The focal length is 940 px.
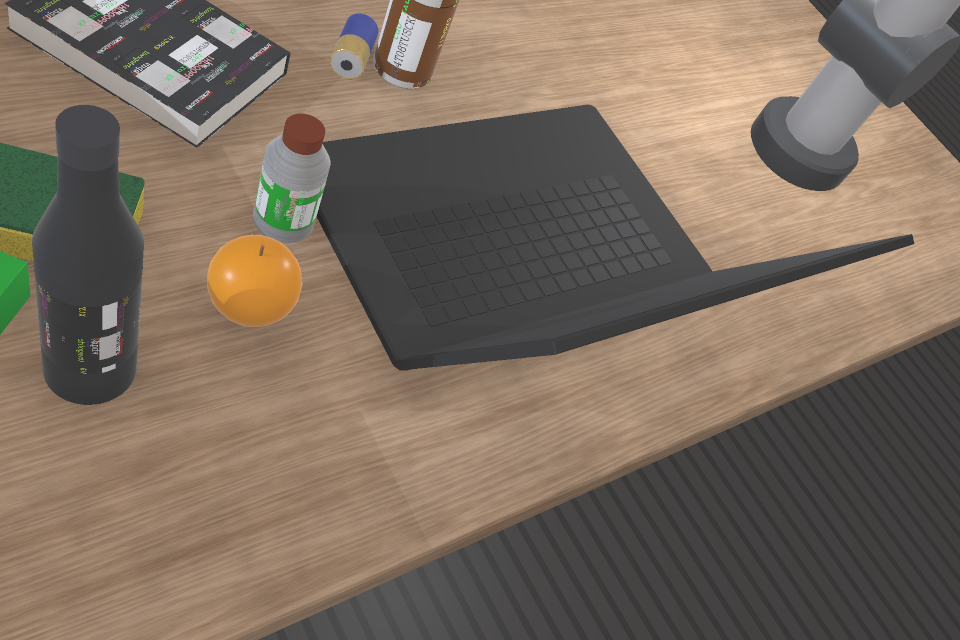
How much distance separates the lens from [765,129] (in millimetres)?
1025

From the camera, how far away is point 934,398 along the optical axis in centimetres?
197.9

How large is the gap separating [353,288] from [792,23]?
791 millimetres

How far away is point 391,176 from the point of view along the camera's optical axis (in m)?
0.83

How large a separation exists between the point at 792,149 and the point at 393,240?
1.569ft

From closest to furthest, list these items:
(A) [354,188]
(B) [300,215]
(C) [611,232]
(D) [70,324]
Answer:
(D) [70,324]
(B) [300,215]
(A) [354,188]
(C) [611,232]

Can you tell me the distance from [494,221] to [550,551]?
2.626 ft

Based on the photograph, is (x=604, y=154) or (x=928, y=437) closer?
(x=604, y=154)

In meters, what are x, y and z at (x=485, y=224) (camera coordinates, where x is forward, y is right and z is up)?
(0.830, 0.005, 0.084)

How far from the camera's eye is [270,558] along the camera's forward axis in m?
0.61

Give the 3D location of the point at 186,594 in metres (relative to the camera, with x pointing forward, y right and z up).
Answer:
(0.584, -0.182, -0.170)

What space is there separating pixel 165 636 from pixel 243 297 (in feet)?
0.75

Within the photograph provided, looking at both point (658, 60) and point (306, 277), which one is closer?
point (306, 277)

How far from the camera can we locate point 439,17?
0.85 metres

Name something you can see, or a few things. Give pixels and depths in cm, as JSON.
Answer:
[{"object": "book", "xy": [158, 56], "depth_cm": 80.2}, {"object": "bottle", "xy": [88, 265], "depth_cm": 52.2}]

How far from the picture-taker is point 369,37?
0.90 meters

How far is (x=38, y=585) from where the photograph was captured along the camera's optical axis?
1.837 feet

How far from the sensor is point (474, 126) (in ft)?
2.96
